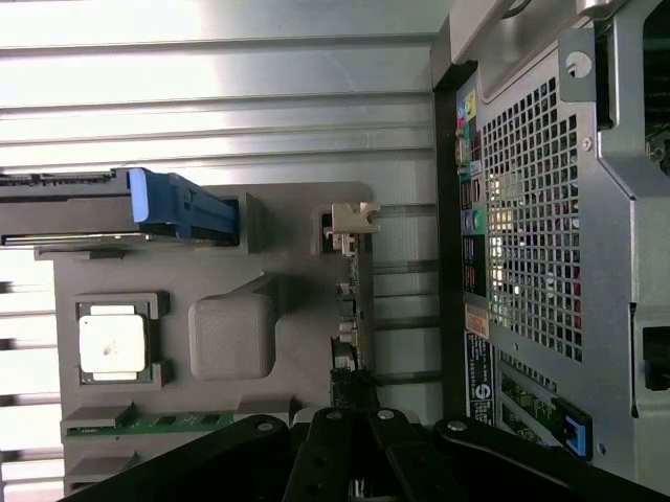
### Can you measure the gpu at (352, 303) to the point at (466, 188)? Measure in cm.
11 cm

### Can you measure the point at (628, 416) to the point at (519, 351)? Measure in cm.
7 cm

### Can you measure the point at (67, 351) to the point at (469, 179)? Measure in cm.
29 cm

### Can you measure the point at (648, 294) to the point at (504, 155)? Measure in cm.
10 cm

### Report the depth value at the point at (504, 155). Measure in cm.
21 cm

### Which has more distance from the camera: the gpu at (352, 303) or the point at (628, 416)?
The gpu at (352, 303)

